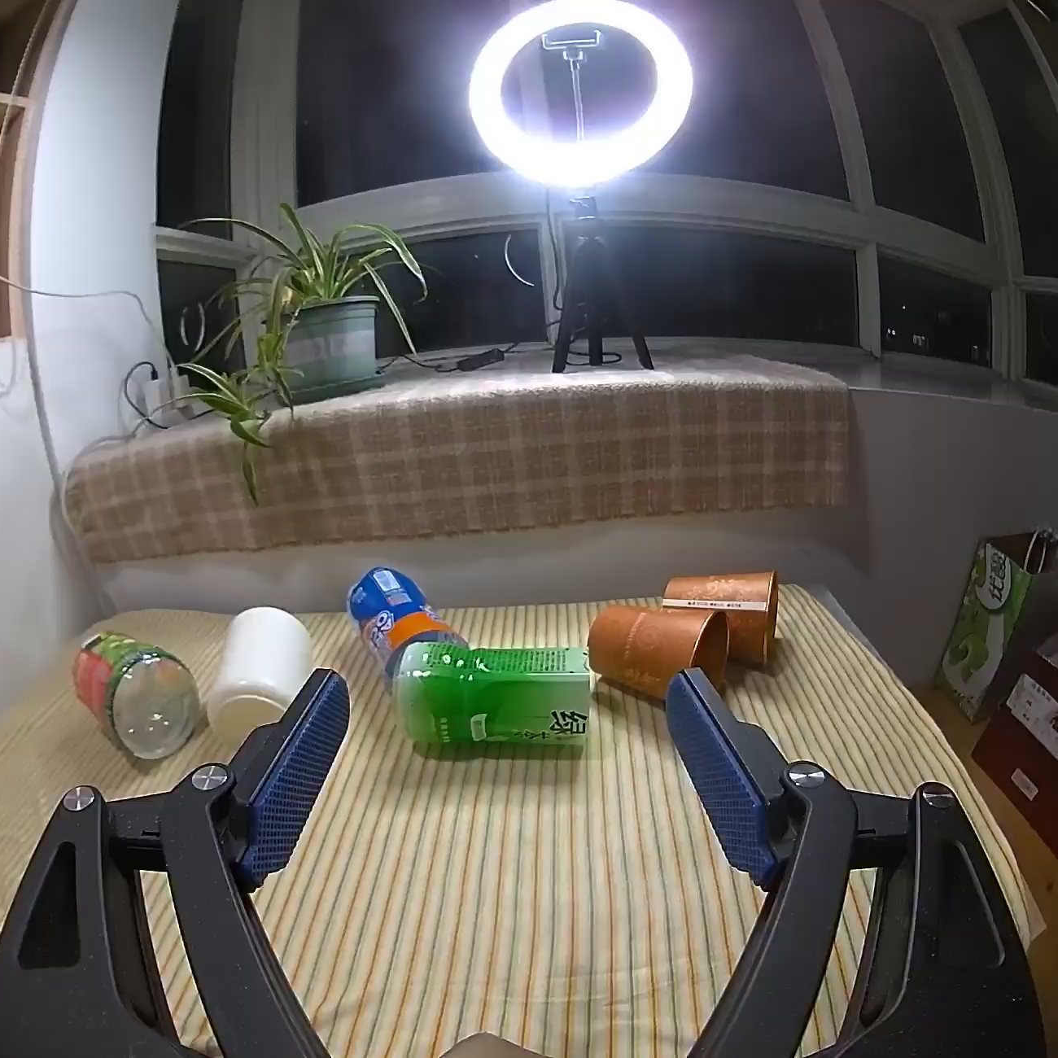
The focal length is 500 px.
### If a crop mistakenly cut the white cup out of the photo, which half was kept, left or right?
Right

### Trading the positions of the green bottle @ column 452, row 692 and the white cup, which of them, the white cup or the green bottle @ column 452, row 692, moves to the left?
The green bottle

